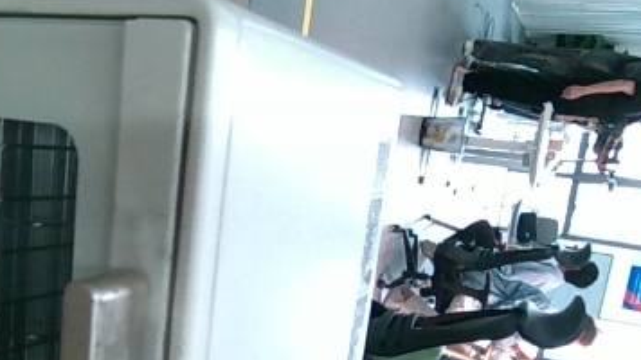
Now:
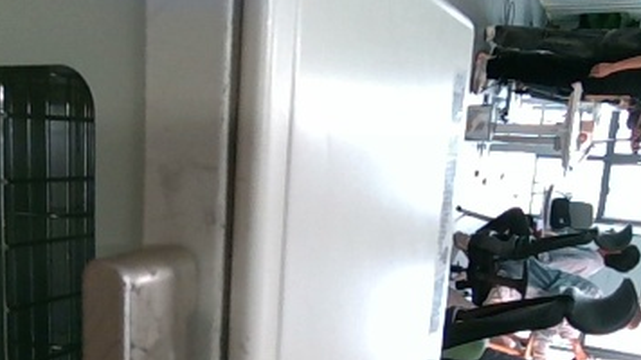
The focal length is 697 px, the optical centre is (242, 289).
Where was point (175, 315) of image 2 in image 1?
[130, 322]
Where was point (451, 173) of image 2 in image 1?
[376, 208]
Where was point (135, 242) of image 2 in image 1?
[104, 264]
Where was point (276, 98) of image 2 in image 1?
[213, 167]
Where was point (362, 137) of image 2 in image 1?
[287, 189]
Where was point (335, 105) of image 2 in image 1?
[263, 167]
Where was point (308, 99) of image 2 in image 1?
[240, 166]
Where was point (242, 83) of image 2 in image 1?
[188, 156]
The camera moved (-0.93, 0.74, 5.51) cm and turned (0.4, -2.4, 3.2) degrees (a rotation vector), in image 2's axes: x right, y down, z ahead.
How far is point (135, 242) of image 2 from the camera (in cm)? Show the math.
Match in image 1: (104, 264)
Lens distortion: small
Without the rotation = (104, 264) rotated by (-0.4, 2.4, -3.2) degrees = (133, 276)
Shift in y = 276 − 242 = 34 px
Pixels from centre = 276 − 289 = -13 px
Depth = (focal length × move down − pixels from centre × move ahead) / shift = (697 × 0.74 − (-13) × 5.51) / 34 = (515.78 − (-71.63)) / 34 = 587.41 / 34 = 17.3 cm
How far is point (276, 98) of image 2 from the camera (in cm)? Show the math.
Match in image 1: (213, 167)
Lens distortion: small
Without the rotation = (213, 167) rotated by (-0.4, 2.4, -3.2) degrees = (236, 173)
Shift in y = 173 − 98 = 75 px
Pixels from centre = 173 − 289 = -116 px
Depth = (focal length × move down − pixels from centre × move ahead) / shift = (697 × 0.74 − (-116) × 5.51) / 75 = (515.78 − (-639.16)) / 75 = 1154.94 / 75 = 15.4 cm
